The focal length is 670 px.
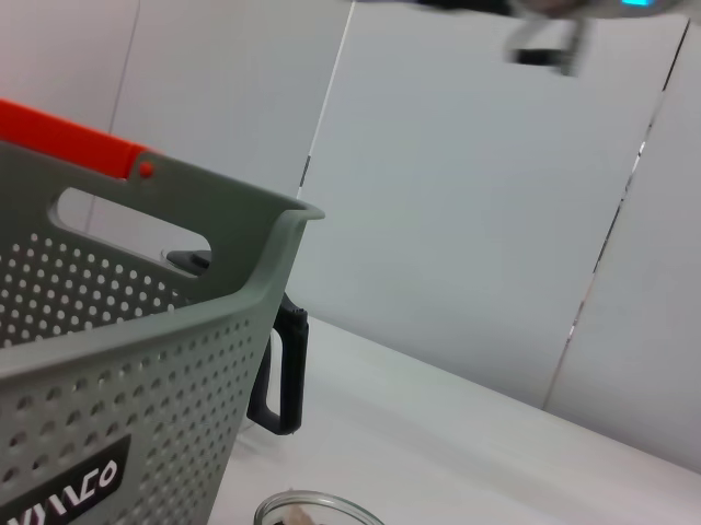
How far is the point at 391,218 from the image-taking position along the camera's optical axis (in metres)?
0.844

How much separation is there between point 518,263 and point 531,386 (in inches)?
5.95

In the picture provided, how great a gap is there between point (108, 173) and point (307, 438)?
252 mm

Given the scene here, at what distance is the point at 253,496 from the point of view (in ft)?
1.382

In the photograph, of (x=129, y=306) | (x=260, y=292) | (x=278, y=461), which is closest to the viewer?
(x=260, y=292)

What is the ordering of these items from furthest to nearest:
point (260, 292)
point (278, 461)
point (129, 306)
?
1. point (278, 461)
2. point (129, 306)
3. point (260, 292)

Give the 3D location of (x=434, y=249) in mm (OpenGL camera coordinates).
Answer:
(113, 21, -831)

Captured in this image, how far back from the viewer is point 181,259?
1.538ft

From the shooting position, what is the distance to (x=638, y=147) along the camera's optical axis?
0.756 meters

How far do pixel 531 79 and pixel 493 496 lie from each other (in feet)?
1.594

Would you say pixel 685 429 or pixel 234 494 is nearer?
pixel 234 494

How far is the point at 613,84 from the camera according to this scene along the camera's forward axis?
75.8 cm

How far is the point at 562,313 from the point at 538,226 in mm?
106

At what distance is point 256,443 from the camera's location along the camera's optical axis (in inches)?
19.25

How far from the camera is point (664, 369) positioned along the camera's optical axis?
76.6 cm

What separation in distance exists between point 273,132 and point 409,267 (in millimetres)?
252

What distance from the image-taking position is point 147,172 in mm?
390

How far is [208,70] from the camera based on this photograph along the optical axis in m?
0.898

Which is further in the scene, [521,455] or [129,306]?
[521,455]

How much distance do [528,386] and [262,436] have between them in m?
0.422

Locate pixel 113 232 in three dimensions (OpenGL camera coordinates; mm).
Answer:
(-315, 47, -920)

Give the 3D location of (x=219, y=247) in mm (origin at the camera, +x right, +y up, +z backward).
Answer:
(-70, 11, -377)

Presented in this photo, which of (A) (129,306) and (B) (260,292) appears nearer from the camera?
(B) (260,292)
